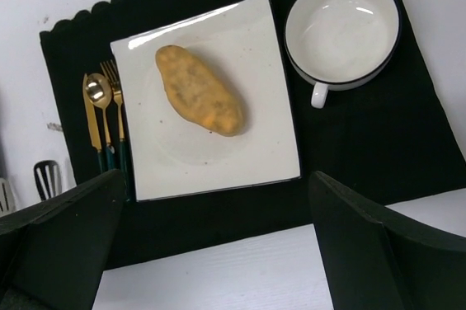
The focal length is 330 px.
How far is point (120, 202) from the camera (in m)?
0.15
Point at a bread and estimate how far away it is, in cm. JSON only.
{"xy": [199, 91], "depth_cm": 35.9}
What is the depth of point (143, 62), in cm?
41.5
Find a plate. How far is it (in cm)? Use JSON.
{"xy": [228, 164], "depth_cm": 38.3}
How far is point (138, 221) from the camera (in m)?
0.43
